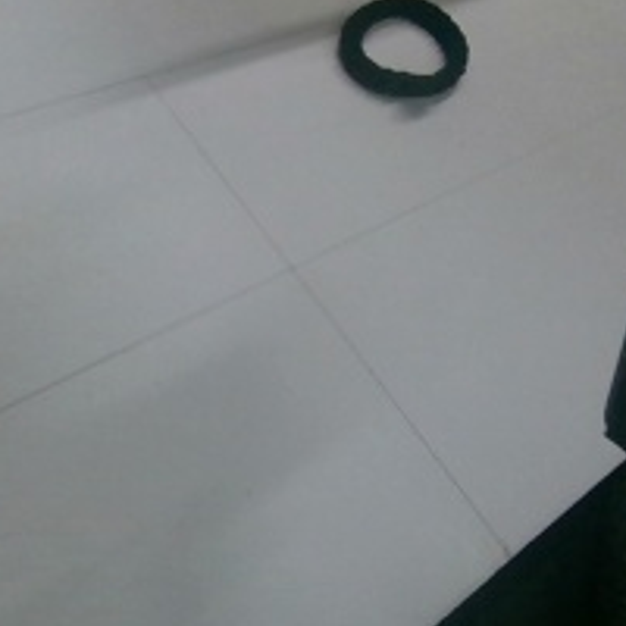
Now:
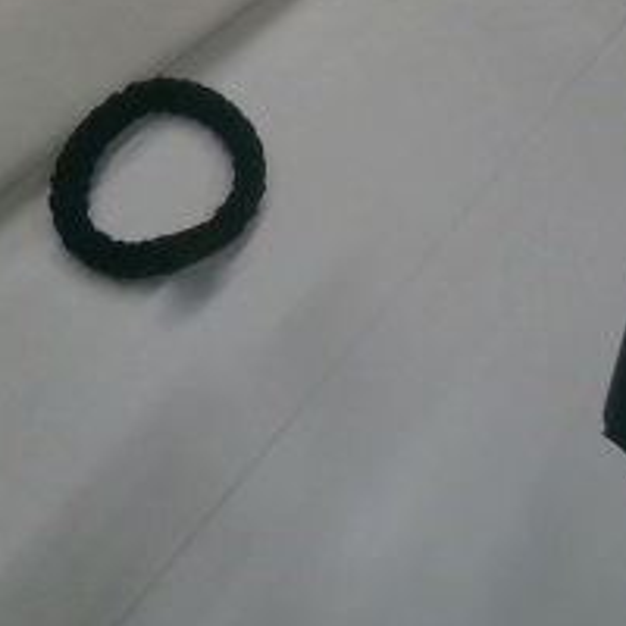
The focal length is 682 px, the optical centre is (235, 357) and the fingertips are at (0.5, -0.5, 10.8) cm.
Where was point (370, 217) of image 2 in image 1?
[522, 111]
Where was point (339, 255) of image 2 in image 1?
[499, 122]
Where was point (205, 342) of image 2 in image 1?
[414, 137]
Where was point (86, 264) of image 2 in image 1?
[352, 77]
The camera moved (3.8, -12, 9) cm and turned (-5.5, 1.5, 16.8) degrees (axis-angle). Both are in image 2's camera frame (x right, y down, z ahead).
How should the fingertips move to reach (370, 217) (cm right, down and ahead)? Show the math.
Same point in image 1: (522, 111)
Lens distortion: small
With the camera's turn undone = (522, 111) rotated by (5.5, -1.5, -16.8) degrees = (418, -36)
Shift in y = -36 - 217 = -253 px
Pixels from centre = -36 - 357 = -393 px
Depth = (focal length * move down - pixels from centre * move ahead) / shift = (682 * (-12) - (-393) * 9) / (-253) = (-8184 - (-3537)) / (-253) = -4647 / (-253) = 18.4 cm
Right of the camera = (x - centre x) * depth / focal length = (370 - 235) * 18.4 / 682 = 3.6 cm
Down from the camera = (y - centre y) * depth / focal length = (217 - 357) * 18.4 / 682 = -3.8 cm
From the fingertips = (right, down, depth) - fingertips = (3.6, -3.8, 18.4) - (0.5, -0.5, 10.8) = (3.1, -3.3, 7.6) cm
Between the fingers? no
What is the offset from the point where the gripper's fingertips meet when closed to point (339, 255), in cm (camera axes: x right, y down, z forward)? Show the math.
Same point in image 1: (499, 122)
Lens distortion: small
With the camera's turn undone = (499, 122) rotated by (5.5, -1.5, -16.8) degrees = (399, -18)
Shift in y = -18 - 255 = -273 px
Pixels from centre = -18 - 357 = -375 px
Depth = (focal length * move down - pixels from centre * move ahead) / shift = (682 * (-12) - (-375) * 9) / (-273) = (-8184 - (-3375)) / (-273) = -4809 / (-273) = 17.6 cm
Right of the camera = (x - centre x) * depth / focal length = (339 - 235) * 17.6 / 682 = 2.7 cm
Down from the camera = (y - centre y) * depth / focal length = (255 - 357) * 17.6 / 682 = -2.6 cm
From the fingertips = (right, down, depth) - fingertips = (2.7, -2.6, 17.6) - (0.5, -0.5, 10.8) = (2.2, -2.1, 6.8) cm
Between the fingers? no
